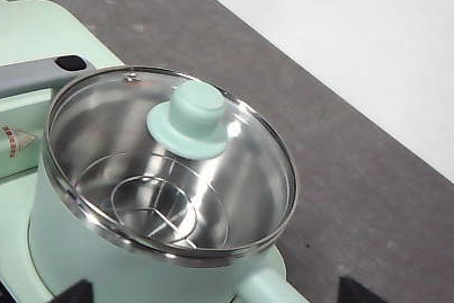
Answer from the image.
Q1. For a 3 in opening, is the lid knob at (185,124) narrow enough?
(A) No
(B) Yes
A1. (B)

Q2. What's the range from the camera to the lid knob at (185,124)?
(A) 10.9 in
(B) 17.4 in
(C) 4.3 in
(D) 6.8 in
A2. (A)

